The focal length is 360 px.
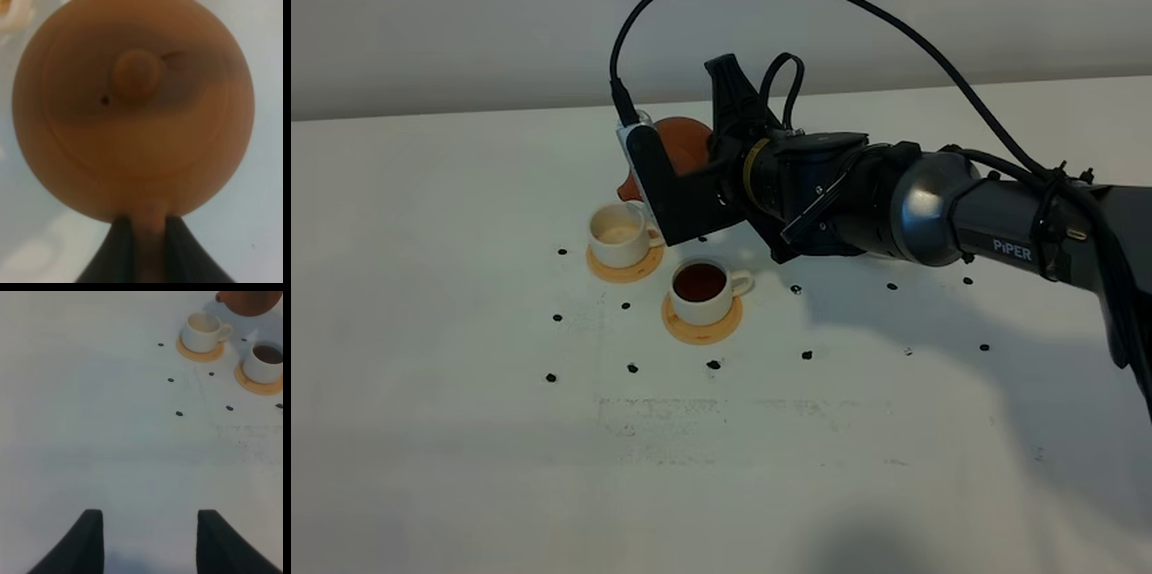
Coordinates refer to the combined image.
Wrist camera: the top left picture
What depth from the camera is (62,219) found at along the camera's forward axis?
0.264 m

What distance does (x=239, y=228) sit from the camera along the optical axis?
33.7cm

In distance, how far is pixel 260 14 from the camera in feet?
0.953

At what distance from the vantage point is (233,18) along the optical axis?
0.938ft

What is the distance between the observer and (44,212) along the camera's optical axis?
0.807ft

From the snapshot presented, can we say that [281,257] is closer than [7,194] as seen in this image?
No

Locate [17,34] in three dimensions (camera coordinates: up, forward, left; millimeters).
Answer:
(57, 193, 66)

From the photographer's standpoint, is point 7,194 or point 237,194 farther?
point 237,194

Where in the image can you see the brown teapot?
(133, 112)

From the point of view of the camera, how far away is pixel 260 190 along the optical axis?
1.087 feet

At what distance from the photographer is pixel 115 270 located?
0.084 metres

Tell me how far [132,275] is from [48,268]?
0.184 metres

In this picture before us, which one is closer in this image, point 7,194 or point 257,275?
point 7,194

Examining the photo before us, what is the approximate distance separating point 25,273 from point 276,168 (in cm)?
22.7

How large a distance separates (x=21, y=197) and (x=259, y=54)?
0.708 feet

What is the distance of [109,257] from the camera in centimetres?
9.0

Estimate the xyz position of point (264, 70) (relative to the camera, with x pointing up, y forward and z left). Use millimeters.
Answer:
(59, 303, -103)

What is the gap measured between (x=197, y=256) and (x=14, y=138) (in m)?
0.151
